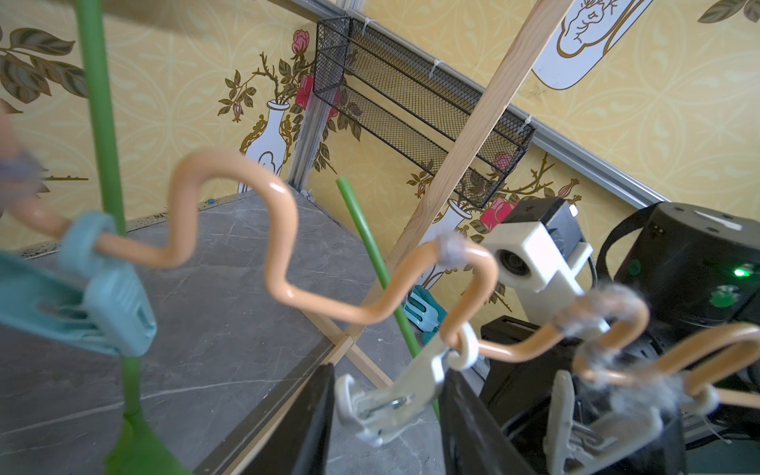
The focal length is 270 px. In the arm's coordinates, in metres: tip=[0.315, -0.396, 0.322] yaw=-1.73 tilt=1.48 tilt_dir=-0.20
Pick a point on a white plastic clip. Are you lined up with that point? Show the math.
White plastic clip: at (390, 395)
Spot straight below the gripper: (382, 380)
Offset right in the picture ≈ 0.001 m
Offset up in the picture ≈ -0.007 m
Picture right, in the arm's axes = (cos(yaw), sin(yaw)) = (cos(-1.73), sin(-1.73)) = (-0.159, -0.987)
Picture up, in the arm's axes = (-sin(yaw), cos(yaw)) = (0.987, -0.159)
Move = offset right × picture right + offset up × picture up = 0.001 × (-0.159, -0.987) + (-0.007) × (0.987, -0.159) = (-0.007, 0.000) m
Goal = tip + move = (0.315, -0.396) + (-0.007, 0.000) = (0.308, -0.396) m
Length of the move = √((-0.007)² + 0.000²) = 0.007 m
Lined up (within 0.02 m)? 0.007 < 0.02, so yes
